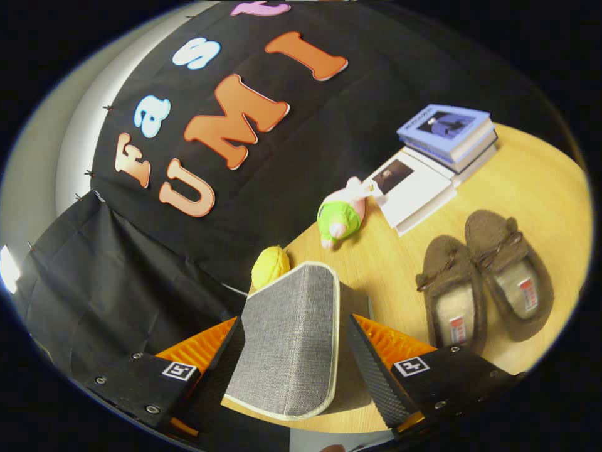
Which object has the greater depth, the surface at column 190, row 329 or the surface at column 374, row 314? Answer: surface at column 190, row 329
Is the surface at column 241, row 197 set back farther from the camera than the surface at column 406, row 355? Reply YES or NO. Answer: YES
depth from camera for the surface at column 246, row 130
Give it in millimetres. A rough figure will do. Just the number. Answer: 667
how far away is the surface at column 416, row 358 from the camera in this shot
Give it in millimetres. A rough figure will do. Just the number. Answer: 66
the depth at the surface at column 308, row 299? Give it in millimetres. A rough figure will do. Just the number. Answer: 241
